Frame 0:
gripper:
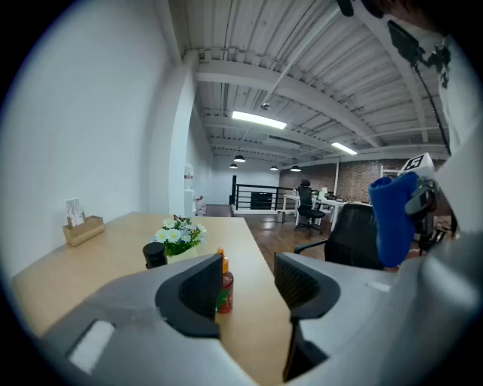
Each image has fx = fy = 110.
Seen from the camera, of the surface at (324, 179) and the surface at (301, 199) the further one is the surface at (324, 179).
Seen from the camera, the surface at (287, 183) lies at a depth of 539 cm.
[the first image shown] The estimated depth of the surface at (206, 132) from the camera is 402 cm.
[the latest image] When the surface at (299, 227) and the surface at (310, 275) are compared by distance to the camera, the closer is the surface at (310, 275).
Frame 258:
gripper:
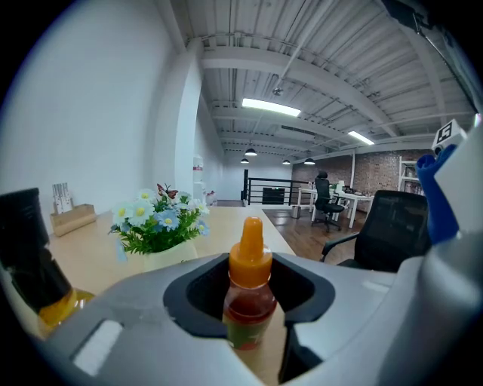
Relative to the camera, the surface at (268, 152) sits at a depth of 499 cm.
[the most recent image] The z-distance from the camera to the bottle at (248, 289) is 8 cm.
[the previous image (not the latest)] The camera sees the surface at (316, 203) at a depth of 299 cm.
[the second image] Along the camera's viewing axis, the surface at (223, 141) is 492 cm out.
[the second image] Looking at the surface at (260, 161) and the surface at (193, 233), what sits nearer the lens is the surface at (193, 233).
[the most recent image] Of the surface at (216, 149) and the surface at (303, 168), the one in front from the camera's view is the surface at (216, 149).
